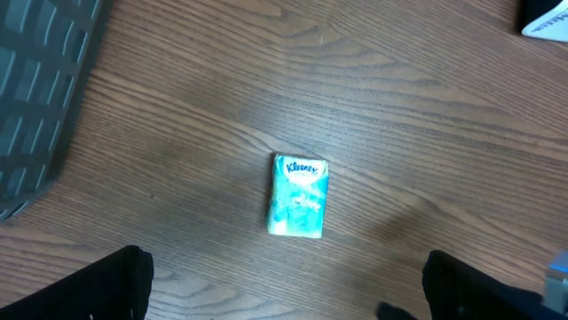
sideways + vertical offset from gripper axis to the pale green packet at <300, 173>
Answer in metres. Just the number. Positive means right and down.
(0.014, 0.057)
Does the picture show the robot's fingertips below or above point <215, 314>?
Above
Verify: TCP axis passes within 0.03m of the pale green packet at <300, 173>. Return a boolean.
False
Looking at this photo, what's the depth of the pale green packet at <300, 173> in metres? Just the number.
0.268
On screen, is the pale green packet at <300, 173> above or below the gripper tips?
Above
